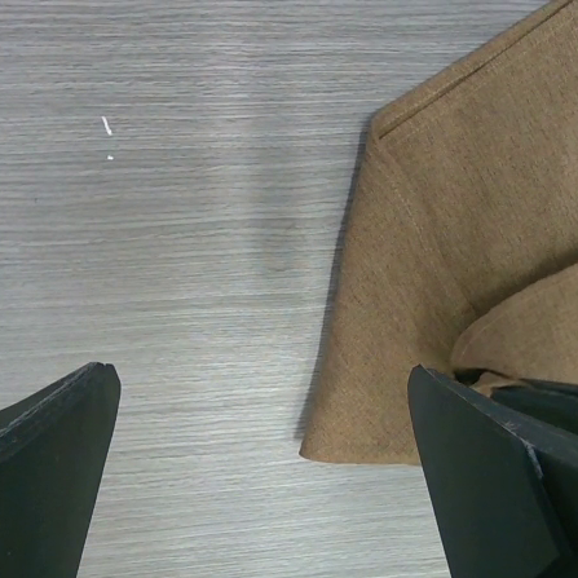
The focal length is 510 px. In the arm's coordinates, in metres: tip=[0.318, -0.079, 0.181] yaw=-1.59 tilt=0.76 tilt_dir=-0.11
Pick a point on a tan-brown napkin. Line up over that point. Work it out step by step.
Tan-brown napkin: at (515, 239)
Spot straight below the gripper: (242, 311)
Gap right in the image ≈ 0.173 m
Gap up in the image ≈ 0.044 m
Image right, in the arm's axes = (cos(yaw), sin(yaw)) = (cos(-1.59), sin(-1.59)) = (-0.019, -1.000)
Image up, in the arm's axes = (-sin(yaw), cos(yaw)) = (1.000, -0.019)
Move = gap right * image right + gap up * image up = 0.173 * (-0.019, -1.000) + 0.044 * (1.000, -0.019) = (0.041, -0.174) m
Target = tip + move = (0.318, -0.079) + (0.041, -0.174) = (0.359, -0.253) m
Distance to move = sqrt(0.041^2 + (-0.174)^2) = 0.179 m
Already lined up (within 0.02 m)? 0.179 >= 0.02, so no
